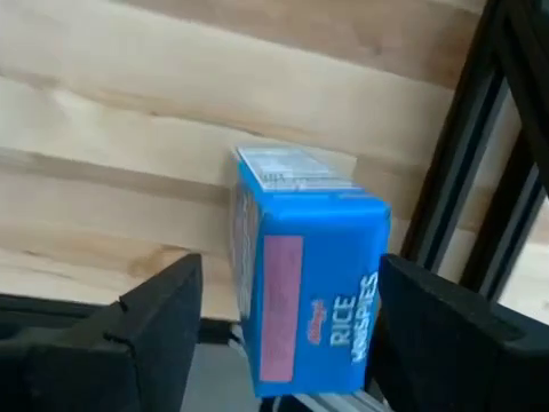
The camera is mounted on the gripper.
Depth reading at the blue cereal box at (307, 280), in mm?
Answer:
123
Of point (126, 214) and point (238, 340), which has the smaller depth?
Answer:
point (126, 214)
Estimate depth: point (390, 144). (Unit: mm)
Answer:
235
Guess how far point (122, 363) is from the lens. (Unit: mm)
Answer:
53
